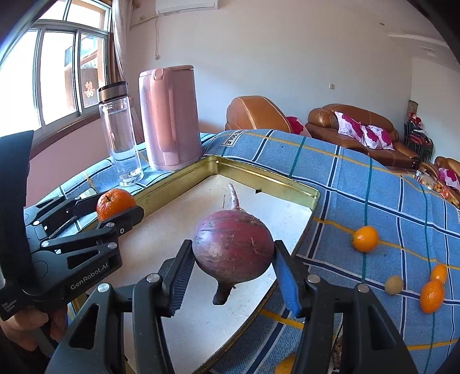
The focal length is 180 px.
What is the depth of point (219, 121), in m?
2.285
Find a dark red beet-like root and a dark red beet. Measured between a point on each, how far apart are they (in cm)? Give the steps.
Dark red beet-like root: pixel (224, 288), depth ≈ 9.8 cm
Dark red beet: pixel (233, 248), depth ≈ 9.1 cm
Difference in the image plane ≈ 2.9 cm
Depth difference = 9.8 - 9.1 = 0.7 cm
Total distance = √(difference in the image plane² + depth difference²) = √(2.9² + 0.7²) = 3.0 cm
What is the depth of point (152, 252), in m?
0.191
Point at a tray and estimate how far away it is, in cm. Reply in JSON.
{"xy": [201, 331], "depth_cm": 12.0}
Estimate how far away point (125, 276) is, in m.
0.160
